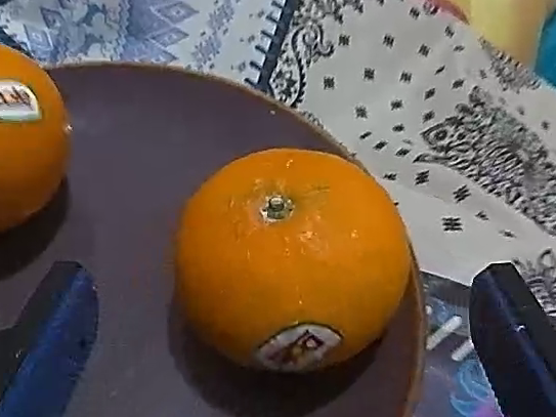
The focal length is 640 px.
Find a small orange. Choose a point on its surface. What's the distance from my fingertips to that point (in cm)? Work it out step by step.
Where the fingertips would meet: at (284, 293), depth ~ 12.9 cm
Small orange: at (289, 245), depth ~ 14.7 cm
Ahead = object depth - fingertip depth = 14.7 - 12.9 = 1.8 cm
Right of the fingertips ~ 0.1 cm
Down from the fingertips ~ -0.7 cm
Straight-line distance = sqrt(ahead**2 + right**2 + down**2) = sqrt(1.8**2 + 0.1**2 + (-0.7)**2) = 1.9 cm
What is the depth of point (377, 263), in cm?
15.0
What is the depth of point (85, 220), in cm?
20.3
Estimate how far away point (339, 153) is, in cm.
21.6
